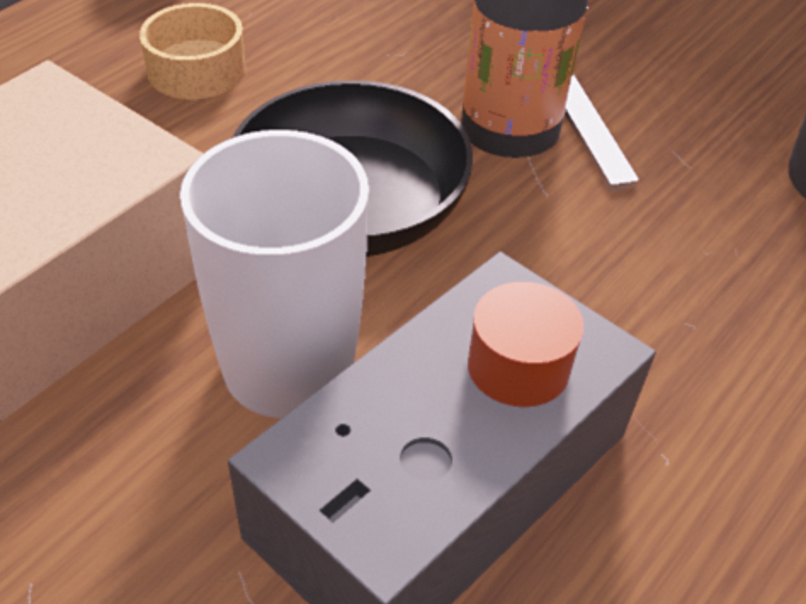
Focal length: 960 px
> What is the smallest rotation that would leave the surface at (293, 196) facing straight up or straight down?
around 89°
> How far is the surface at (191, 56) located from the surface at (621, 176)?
around 24.5 centimeters
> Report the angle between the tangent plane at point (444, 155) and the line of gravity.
around 32°
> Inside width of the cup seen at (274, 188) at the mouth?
around 6.3 centimeters
